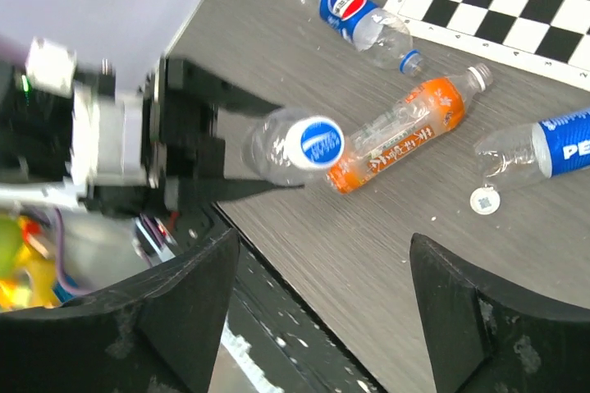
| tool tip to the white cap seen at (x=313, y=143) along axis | 6.9 centimetres |
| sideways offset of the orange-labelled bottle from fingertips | Right 10.9 centimetres |
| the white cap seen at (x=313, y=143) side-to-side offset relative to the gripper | Left 0.6 centimetres |
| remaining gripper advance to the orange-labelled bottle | 23.3 centimetres |
